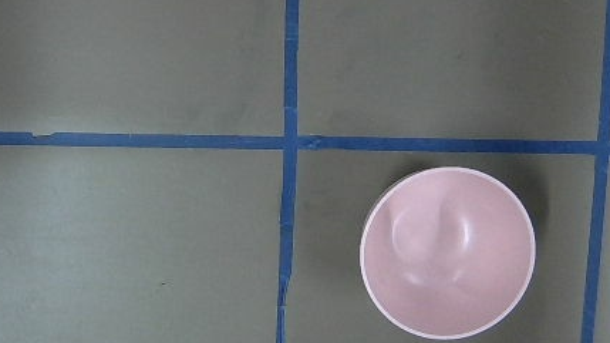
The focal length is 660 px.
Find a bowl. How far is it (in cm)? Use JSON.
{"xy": [448, 251], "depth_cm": 49.6}
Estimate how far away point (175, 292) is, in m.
0.496
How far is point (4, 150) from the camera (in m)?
0.481
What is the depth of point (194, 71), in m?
0.478
